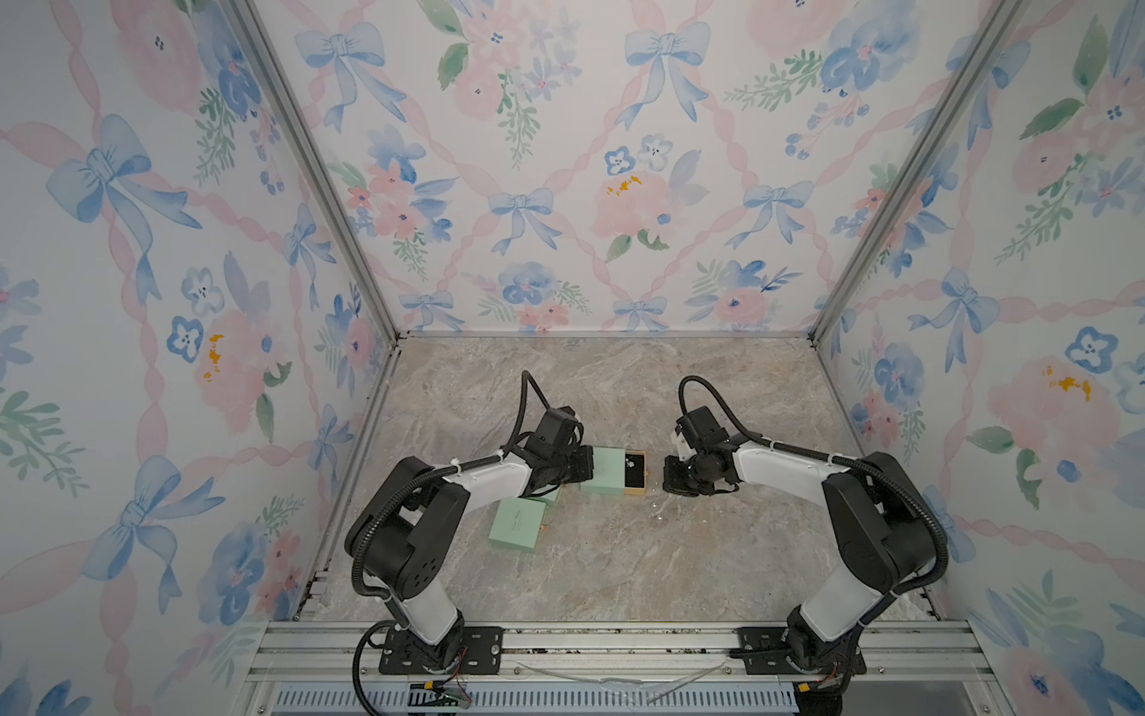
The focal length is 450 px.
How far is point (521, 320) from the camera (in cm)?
124.0
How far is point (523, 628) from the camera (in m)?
0.79
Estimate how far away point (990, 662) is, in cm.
75.0
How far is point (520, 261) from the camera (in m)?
1.09
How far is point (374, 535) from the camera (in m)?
0.48
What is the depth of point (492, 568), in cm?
84.9
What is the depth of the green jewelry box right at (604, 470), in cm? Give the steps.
Endpoints: (602, 494), (606, 447)
True span: about 10.5 cm
Span in the image = sqrt((606 - 602)^2 + (494 - 447)^2) = 47 px
Distance = focal length * true span / span in the image = 450 * 10.5 / 47 = 100.5 cm
